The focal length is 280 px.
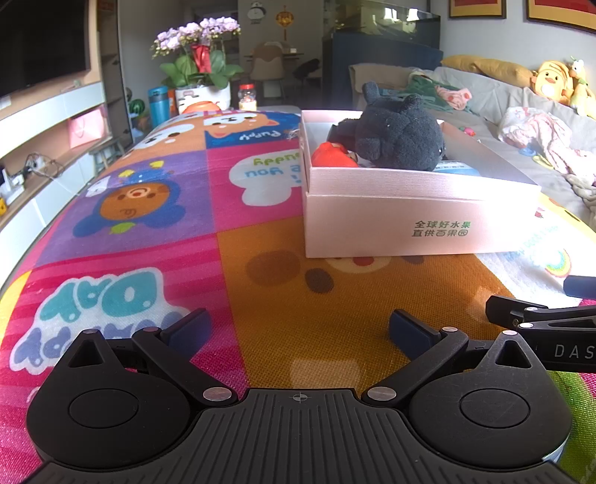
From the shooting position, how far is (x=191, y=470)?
0.035 meters

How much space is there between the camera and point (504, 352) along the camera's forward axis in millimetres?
74

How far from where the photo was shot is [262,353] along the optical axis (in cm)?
13.9

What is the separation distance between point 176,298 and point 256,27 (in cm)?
557.8

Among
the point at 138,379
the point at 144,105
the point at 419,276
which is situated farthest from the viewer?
the point at 144,105

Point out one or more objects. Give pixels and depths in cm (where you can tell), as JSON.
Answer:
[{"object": "mat", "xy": [149, 208], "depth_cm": 25.8}, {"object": "blue flask", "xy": [158, 104], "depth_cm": 66.2}, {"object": "pale pink box", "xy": [409, 219], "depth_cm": 17.6}, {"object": "flower pot", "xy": [205, 98]}, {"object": "red-orange toy", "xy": [333, 154], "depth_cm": 22.6}, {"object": "jar", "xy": [247, 96], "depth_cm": 110.8}]

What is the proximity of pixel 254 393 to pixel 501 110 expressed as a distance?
1.724 m

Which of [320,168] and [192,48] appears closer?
[320,168]

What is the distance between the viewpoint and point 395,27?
5.668 feet

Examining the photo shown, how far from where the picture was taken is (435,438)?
0.138 ft

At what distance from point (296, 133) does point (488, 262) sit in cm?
33.7

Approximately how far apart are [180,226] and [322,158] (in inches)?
5.43

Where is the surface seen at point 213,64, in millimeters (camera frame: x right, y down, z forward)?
(-366, -788, 986)

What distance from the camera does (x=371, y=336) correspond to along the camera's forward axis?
14.6cm

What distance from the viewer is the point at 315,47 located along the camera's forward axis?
347.4cm

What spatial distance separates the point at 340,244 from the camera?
0.618ft

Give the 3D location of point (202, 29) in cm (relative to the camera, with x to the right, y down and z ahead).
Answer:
(-39.2, -88.3, 83.7)

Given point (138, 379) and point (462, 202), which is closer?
point (138, 379)
